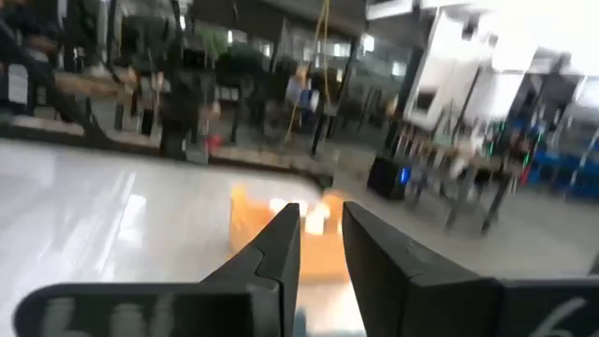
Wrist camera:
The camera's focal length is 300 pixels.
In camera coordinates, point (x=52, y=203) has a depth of 0.44 m.
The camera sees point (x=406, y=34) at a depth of 5.16 m.
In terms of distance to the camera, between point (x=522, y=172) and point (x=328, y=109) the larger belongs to point (x=328, y=109).
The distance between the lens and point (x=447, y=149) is 3.34 m.
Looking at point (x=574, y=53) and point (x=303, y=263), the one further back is point (x=574, y=53).
